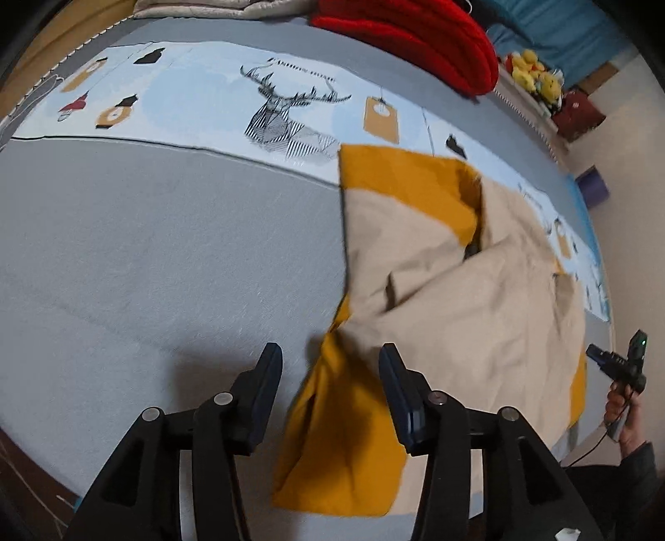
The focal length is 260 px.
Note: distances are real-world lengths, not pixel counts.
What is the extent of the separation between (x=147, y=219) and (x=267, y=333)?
147 mm

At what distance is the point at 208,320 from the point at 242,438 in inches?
5.26

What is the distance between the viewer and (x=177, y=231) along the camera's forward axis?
0.608 ft

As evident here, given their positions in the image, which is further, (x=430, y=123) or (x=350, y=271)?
(x=430, y=123)

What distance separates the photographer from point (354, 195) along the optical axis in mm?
237

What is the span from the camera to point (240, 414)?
0.234ft

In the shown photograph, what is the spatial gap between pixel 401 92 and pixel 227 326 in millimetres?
520

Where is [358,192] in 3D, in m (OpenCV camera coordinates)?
(0.026, -0.088, 0.238)

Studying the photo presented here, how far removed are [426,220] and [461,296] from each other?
91mm

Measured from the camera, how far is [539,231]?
0.332 metres

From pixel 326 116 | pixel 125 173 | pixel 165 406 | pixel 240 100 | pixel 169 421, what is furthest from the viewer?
pixel 326 116

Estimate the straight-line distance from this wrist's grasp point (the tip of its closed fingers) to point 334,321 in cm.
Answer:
7.9

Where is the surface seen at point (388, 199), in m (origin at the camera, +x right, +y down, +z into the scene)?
(0.056, -0.083, 0.241)

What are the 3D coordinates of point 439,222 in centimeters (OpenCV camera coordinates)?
(11.6, -6.6, 25.4)

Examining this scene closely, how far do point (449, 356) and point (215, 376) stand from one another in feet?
0.586

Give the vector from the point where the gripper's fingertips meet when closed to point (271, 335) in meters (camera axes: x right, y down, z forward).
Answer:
(-0.047, 0.006, 0.063)

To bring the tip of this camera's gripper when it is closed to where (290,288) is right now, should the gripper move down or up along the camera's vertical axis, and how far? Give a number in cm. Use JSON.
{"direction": "up", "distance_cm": 3.0}

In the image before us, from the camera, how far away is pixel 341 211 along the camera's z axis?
255 mm

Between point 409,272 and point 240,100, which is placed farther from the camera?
point 240,100

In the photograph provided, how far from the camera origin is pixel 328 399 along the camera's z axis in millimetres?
161

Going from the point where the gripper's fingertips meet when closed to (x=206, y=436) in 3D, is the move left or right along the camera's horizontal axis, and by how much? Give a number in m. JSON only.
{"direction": "left", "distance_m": 0.036}

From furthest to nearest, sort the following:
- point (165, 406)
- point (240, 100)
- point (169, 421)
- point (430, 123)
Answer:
1. point (430, 123)
2. point (240, 100)
3. point (165, 406)
4. point (169, 421)

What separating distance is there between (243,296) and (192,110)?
0.244 m

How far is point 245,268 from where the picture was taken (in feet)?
0.653

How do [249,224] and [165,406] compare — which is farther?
[249,224]

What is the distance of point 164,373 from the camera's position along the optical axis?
0.501 feet

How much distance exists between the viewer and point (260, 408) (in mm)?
78
